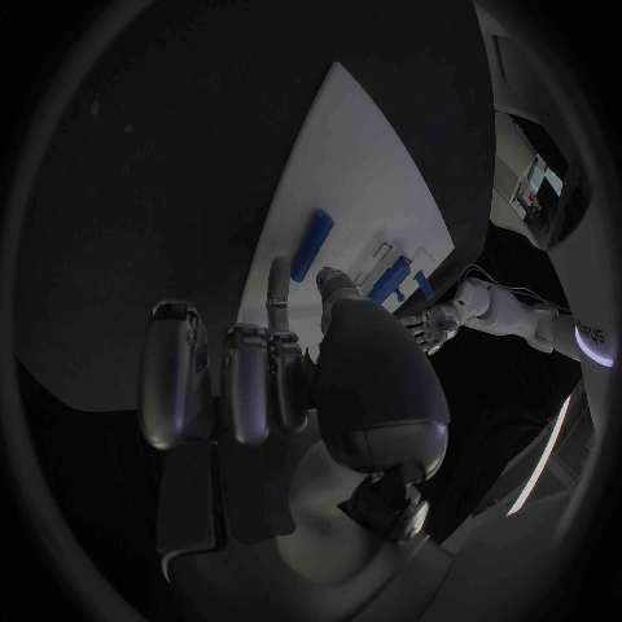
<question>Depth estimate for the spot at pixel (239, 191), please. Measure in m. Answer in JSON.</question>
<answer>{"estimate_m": 0.092}</answer>
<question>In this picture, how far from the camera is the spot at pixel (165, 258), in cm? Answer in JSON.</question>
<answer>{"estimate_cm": 9.7}</answer>
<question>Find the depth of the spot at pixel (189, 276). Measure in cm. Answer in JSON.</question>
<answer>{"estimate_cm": 11.8}</answer>
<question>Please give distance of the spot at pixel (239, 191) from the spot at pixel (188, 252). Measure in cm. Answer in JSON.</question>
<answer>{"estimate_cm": 5.0}</answer>
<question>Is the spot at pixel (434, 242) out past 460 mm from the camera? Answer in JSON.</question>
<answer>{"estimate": false}</answer>
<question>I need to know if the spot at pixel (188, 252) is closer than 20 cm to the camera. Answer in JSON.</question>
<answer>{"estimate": true}</answer>
